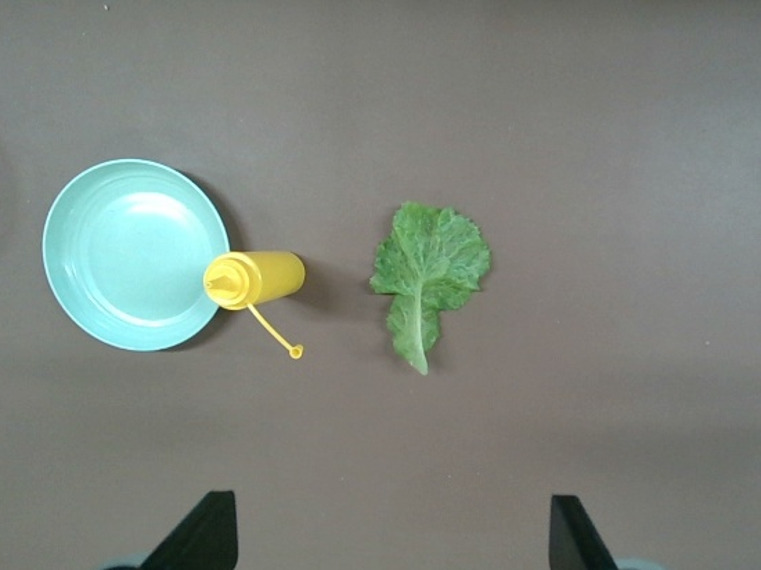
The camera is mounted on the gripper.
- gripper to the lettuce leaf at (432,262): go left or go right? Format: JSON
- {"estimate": "right"}
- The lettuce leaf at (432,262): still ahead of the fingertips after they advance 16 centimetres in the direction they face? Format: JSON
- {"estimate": true}
